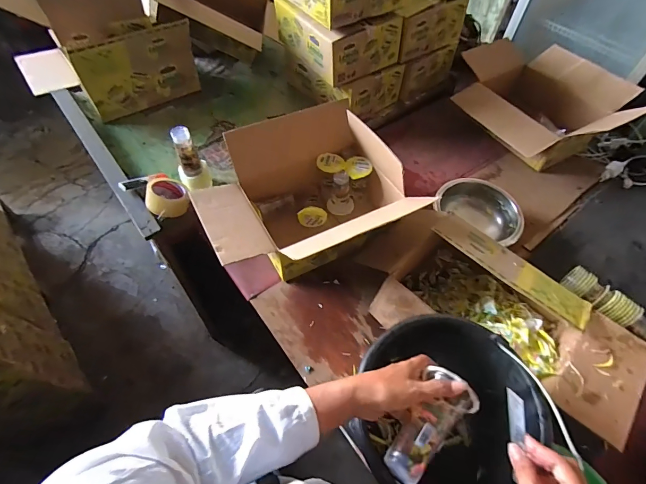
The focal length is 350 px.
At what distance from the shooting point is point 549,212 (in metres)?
0.982

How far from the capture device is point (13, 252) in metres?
1.333

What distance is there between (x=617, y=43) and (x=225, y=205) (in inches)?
53.56

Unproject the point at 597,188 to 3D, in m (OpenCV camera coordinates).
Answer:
(0.802, -0.156, 1.010)

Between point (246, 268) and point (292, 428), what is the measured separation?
19.57 inches

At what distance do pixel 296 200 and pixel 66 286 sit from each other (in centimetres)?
116.2

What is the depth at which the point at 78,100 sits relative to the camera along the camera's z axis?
1084mm

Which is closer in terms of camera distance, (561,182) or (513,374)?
(513,374)

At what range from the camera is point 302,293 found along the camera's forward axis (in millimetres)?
817

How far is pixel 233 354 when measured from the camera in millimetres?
1372

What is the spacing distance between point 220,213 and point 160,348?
36.02 inches

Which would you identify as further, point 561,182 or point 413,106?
point 413,106

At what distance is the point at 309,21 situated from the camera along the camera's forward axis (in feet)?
3.095

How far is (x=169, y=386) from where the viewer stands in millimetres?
1339

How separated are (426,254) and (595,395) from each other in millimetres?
419

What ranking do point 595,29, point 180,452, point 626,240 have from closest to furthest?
point 180,452, point 626,240, point 595,29

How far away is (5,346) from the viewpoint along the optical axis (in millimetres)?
880

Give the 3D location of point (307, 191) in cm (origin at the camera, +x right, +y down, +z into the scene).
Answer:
(-4.1, -13.5, 93.1)

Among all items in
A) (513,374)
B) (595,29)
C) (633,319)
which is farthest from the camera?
(595,29)

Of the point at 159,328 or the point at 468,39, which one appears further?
the point at 159,328

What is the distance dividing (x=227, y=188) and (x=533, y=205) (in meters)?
0.849

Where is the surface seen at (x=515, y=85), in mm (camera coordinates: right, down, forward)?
(668, -546, 1202)

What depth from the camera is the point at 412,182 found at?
3.379ft
